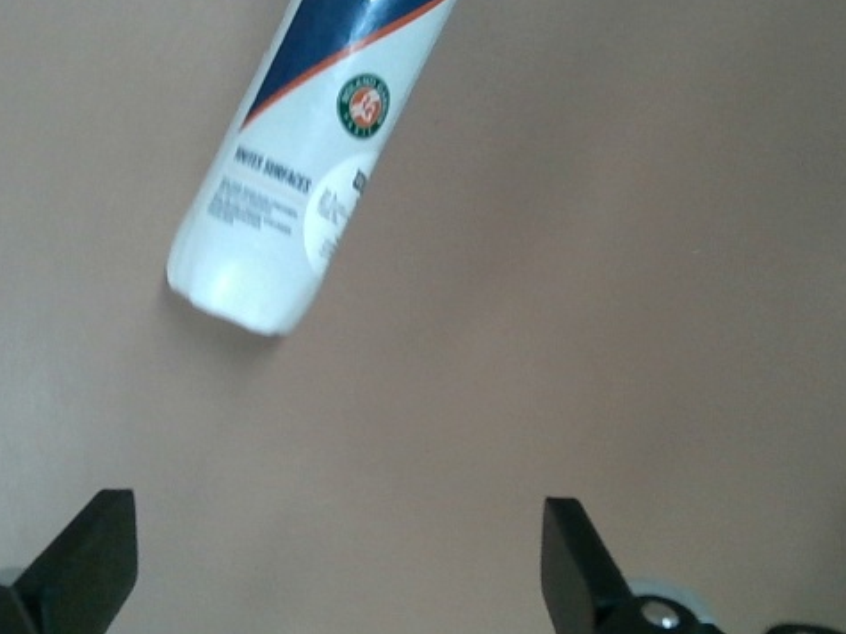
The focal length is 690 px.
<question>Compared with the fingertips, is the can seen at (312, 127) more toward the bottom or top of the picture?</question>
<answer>top</answer>
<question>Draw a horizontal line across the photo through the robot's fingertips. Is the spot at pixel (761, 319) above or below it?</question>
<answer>above</answer>
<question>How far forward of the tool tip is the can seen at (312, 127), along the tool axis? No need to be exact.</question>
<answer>16 centimetres</answer>
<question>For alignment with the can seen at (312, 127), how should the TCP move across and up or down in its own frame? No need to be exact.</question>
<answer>left: 2 centimetres; up: 12 centimetres</answer>
